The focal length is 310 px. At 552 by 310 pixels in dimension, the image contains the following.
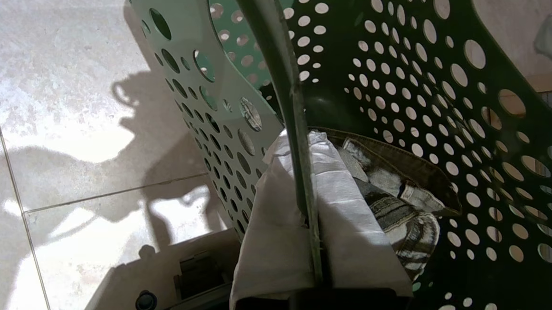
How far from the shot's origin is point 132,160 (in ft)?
1.658

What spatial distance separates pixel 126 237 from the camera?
50.1cm

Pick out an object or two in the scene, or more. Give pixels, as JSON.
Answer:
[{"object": "clothes", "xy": [399, 194]}]

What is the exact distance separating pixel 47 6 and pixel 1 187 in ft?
0.881

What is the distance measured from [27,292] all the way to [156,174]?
245 millimetres

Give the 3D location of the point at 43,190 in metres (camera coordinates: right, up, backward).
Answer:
(-0.347, -0.053, -0.464)

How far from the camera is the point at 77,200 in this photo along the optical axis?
0.481 meters

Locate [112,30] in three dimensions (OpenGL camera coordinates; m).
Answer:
(-0.252, 0.192, -0.480)

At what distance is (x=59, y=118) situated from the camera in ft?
1.523

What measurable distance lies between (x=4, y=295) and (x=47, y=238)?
0.090 m

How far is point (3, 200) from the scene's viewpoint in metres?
0.448

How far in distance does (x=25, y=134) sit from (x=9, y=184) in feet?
0.252

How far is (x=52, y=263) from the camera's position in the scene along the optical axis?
468mm

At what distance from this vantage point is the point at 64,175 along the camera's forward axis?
47.2 centimetres

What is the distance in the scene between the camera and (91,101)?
477 mm
